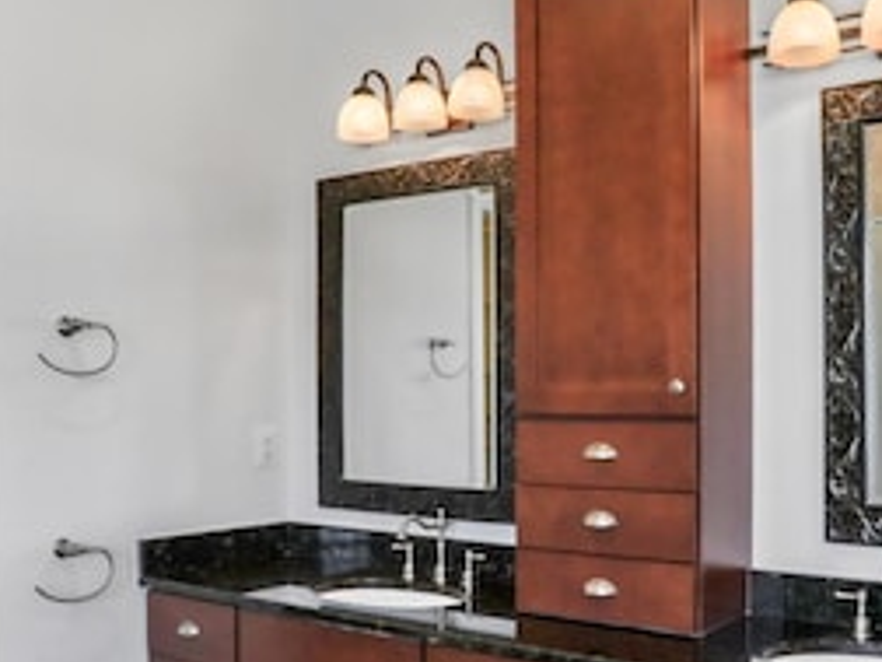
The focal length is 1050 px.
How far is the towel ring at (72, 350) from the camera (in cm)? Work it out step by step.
Endpoints: (36, 352), (120, 352)
True span ≈ 22.0 cm
Span in the image = 120 - 36 = 84 px
Depth = focal length · true span / span in the image = 1050 · 22.0 / 84 = 275.0 cm
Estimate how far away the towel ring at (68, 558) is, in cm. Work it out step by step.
Endpoints: (32, 585), (113, 585)
True span ≈ 21.1 cm
Span in the image = 113 - 32 = 81 px
Depth = focal length · true span / span in the image = 1050 · 21.1 / 81 = 273.5 cm
